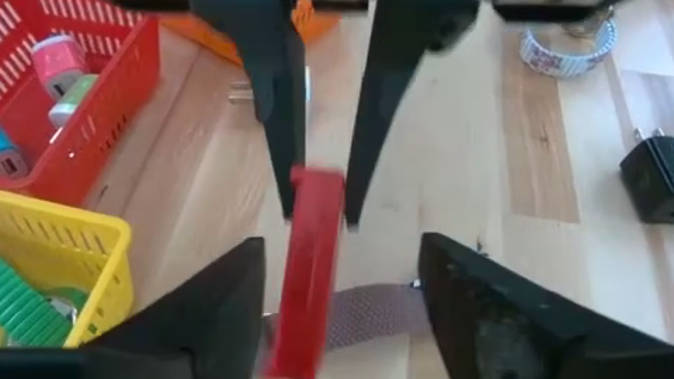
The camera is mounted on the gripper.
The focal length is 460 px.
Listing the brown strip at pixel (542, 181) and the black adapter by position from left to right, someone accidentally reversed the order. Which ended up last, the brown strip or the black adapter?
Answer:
The brown strip
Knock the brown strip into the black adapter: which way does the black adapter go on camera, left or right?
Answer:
Right
